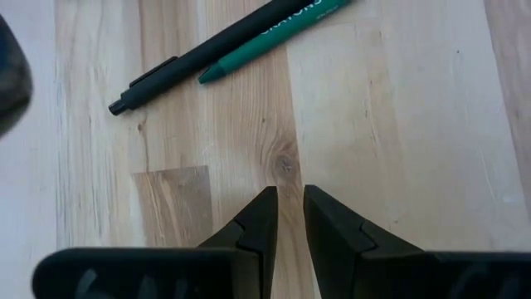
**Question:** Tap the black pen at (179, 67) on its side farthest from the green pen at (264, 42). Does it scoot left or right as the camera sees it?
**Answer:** right

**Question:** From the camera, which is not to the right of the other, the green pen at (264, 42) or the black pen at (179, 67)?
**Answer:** the black pen

